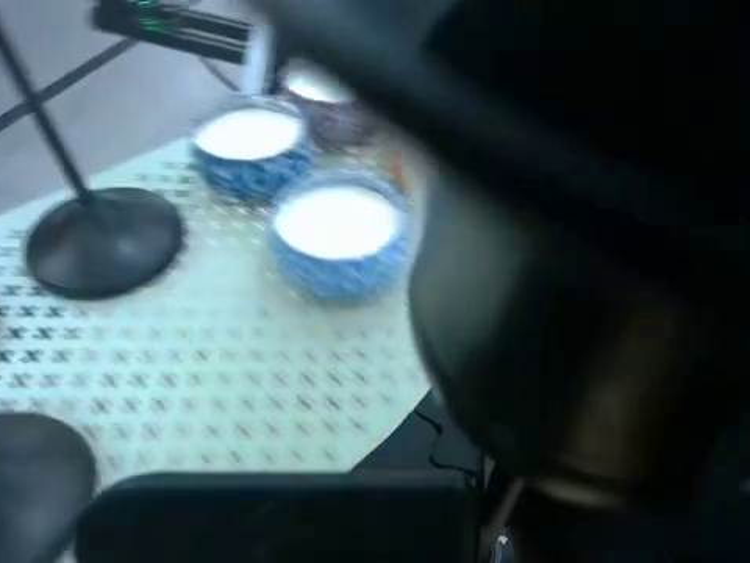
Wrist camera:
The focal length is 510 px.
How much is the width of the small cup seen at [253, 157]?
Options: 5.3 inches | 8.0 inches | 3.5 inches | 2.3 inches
2.3 inches
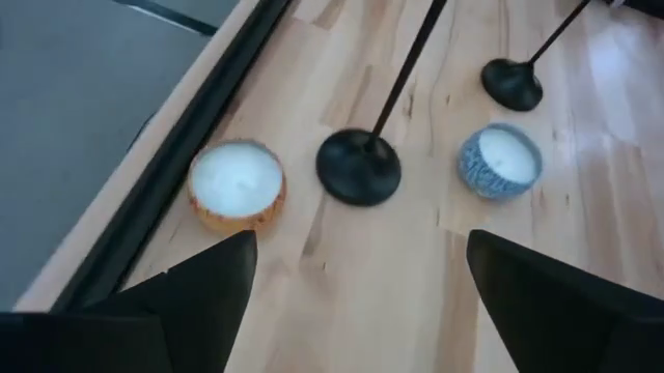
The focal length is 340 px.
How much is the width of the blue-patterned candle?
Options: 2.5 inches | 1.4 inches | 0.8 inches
2.5 inches
